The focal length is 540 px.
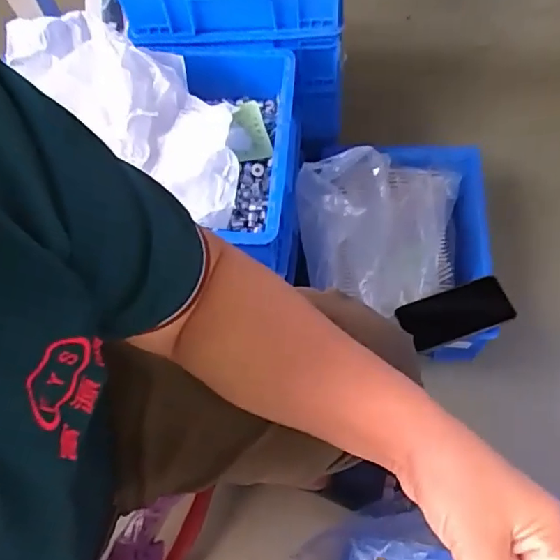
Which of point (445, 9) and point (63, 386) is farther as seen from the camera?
point (445, 9)

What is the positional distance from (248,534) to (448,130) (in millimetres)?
1009

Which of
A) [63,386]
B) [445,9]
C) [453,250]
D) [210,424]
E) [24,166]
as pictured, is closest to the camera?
[24,166]

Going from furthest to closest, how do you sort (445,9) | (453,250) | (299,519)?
(445,9), (453,250), (299,519)

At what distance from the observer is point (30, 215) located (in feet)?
0.744

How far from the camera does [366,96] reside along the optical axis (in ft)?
4.243

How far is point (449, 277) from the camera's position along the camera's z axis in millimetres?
824

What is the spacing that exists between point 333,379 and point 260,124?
50.9cm

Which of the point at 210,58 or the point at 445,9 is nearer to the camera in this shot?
the point at 210,58

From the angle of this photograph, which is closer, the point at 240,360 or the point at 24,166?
the point at 24,166

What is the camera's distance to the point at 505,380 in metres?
0.928

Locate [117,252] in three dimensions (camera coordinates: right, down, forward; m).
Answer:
(-0.088, -0.014, 0.299)

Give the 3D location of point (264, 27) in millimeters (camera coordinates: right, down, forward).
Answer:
(-19, -332, 730)

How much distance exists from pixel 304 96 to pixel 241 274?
21.23 inches

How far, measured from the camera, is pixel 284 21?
0.722 meters

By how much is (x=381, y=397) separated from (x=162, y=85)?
518 mm

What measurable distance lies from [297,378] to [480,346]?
52.9 centimetres

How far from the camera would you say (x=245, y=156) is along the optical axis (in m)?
0.709

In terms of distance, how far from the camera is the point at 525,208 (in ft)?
2.906

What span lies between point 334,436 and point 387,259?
1.593 ft

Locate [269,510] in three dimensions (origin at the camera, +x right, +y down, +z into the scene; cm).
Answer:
(-1.4, 32.7, 75.0)

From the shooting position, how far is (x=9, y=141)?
0.722ft

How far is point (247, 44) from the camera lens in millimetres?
753
